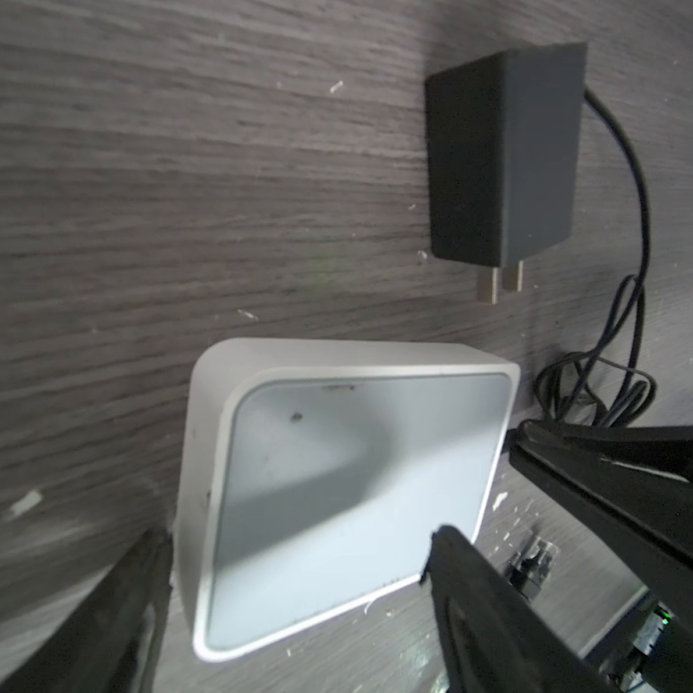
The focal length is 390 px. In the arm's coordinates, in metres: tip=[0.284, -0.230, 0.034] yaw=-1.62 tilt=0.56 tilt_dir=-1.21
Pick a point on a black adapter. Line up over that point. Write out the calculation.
Black adapter: pixel (502, 102)
Going straight down, the gripper lands at: (293, 553)
Error right in the image ≈ 0.056 m
Error up in the image ≈ 0.099 m
Image right, in the arm's axes = (cos(yaw), sin(yaw)) = (cos(-1.62), sin(-1.62)) = (-0.049, -0.999)
Image up, in the arm's axes = (-sin(yaw), cos(yaw)) = (0.999, -0.049)
Move = error right * image right + error up * image up = 0.056 * (-0.049, -0.999) + 0.099 * (0.999, -0.049) = (0.096, -0.061) m
New position = tip + move = (0.284, -0.230) + (0.096, -0.061) = (0.380, -0.291) m
Distance to move = sqrt(0.096^2 + (-0.061)^2) = 0.114 m
Lined up already (within 0.02 m)? 0.114 >= 0.02, so no
